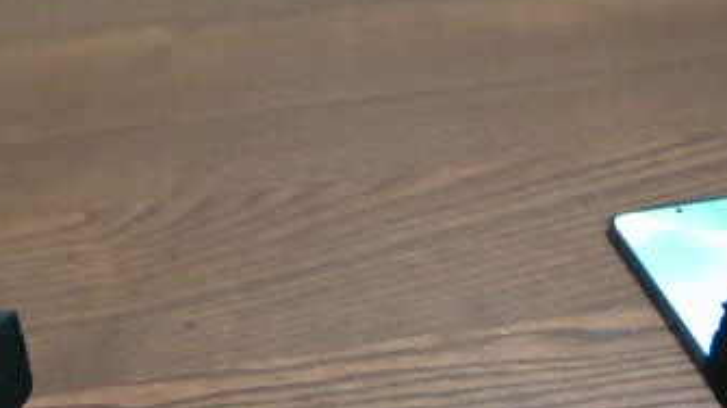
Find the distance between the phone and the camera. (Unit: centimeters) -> roughly 33.7 cm
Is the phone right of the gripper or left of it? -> right
